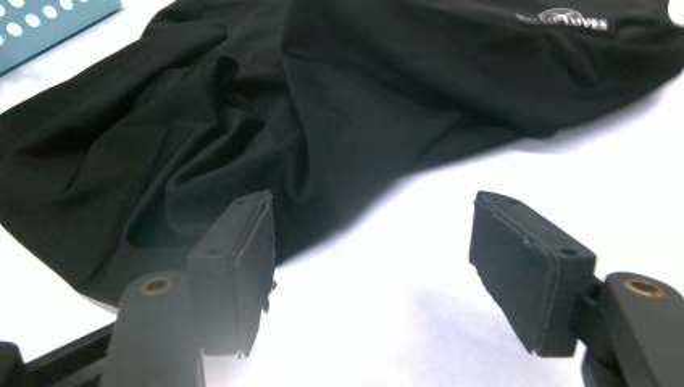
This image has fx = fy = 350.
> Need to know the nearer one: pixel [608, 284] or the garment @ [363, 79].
Looking at pixel [608, 284] and the garment @ [363, 79], what sits nearer the lens is pixel [608, 284].
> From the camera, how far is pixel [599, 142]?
The range from the camera to pixel [599, 142] is 6.7 inches.
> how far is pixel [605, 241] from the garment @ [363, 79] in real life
As the crow flies, the garment @ [363, 79] to pixel [605, 241] is 5.2 inches.
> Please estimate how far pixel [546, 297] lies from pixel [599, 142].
From pixel [546, 297] to pixel [599, 142] it is 5.5 inches.
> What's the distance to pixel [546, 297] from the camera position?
The z-distance from the camera to pixel [546, 297] is 2.7 inches.
